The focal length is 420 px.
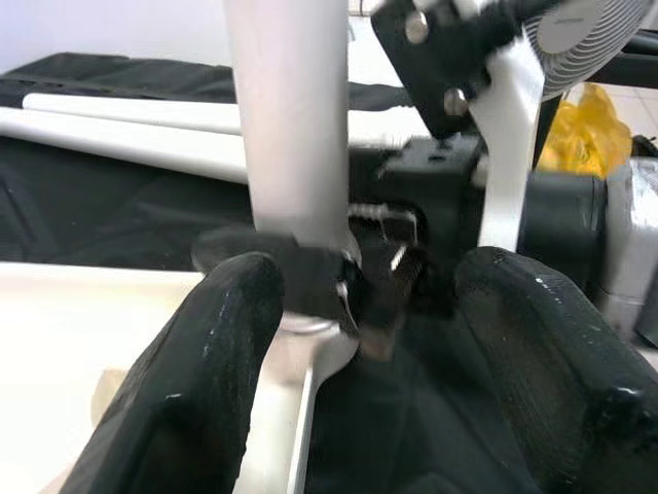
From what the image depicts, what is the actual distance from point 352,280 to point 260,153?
4.8cm

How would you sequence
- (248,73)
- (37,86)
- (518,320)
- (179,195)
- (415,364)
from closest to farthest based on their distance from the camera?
(518,320), (248,73), (415,364), (179,195), (37,86)

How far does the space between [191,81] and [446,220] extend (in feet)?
1.236

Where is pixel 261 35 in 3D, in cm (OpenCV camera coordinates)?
(-1.8, -5.6, 10.9)

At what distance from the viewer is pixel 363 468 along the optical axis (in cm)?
15.1

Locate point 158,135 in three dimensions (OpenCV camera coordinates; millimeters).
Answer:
(-117, -76, 281)

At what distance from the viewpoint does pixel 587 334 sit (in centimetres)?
6.1

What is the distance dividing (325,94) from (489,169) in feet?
0.165

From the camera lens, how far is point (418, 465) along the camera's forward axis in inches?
5.96

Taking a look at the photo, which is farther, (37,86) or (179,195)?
(37,86)

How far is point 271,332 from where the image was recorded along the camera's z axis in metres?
0.095

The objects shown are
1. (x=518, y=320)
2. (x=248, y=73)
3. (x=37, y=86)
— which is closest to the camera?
(x=518, y=320)

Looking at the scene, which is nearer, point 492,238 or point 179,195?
point 492,238

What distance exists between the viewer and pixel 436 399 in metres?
0.170

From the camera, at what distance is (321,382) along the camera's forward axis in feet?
0.537

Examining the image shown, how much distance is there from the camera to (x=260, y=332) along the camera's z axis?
8.4 cm

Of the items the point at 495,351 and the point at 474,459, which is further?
the point at 474,459

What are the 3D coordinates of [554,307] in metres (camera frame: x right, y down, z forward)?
(0.036, 0.010, 0.066)

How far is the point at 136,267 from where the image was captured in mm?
225

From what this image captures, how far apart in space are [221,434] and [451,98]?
3.69 inches

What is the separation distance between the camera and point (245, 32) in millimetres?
111
